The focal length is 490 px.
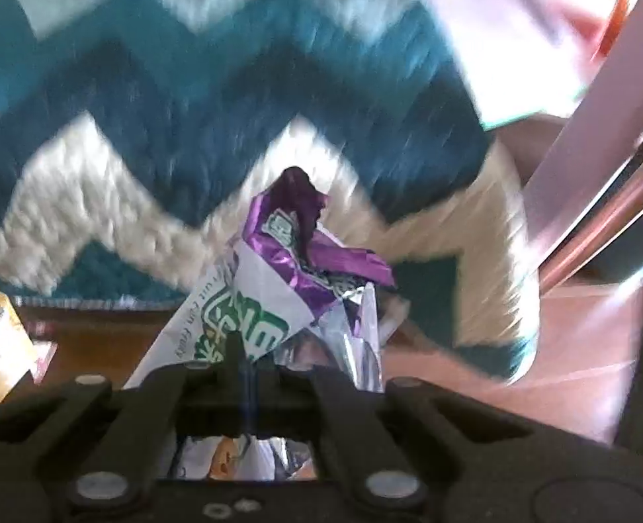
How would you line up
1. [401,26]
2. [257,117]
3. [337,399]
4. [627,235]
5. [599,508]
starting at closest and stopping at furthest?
[599,508], [337,399], [257,117], [401,26], [627,235]

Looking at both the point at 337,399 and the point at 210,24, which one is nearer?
the point at 337,399

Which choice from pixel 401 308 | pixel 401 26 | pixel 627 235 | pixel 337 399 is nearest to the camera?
pixel 337 399

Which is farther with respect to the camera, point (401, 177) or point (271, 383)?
point (401, 177)

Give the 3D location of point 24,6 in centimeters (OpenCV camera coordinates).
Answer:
(-28.0, -24.6, 36.7)

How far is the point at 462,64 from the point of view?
406 millimetres

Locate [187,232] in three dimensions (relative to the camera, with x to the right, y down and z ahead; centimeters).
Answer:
(-9.4, -2.0, 33.8)

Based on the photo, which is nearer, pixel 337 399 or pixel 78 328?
pixel 337 399

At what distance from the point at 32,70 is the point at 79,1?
4.20 inches

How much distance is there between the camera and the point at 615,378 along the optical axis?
0.691 metres

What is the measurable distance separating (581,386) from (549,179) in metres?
0.436

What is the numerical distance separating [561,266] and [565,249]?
3.0cm

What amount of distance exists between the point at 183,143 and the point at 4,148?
128 mm

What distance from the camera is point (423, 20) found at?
1.392 feet

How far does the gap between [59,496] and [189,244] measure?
30.6 cm

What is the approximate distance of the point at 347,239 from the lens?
0.377 m

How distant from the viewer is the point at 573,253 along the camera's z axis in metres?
0.563

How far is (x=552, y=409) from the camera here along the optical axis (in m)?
0.655

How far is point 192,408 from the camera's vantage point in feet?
0.297

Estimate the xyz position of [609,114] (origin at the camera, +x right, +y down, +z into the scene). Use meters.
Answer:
(0.222, -0.104, 0.317)

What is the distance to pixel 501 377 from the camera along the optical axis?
0.492 m

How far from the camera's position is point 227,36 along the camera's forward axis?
1.219 ft

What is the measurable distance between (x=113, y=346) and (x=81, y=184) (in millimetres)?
346
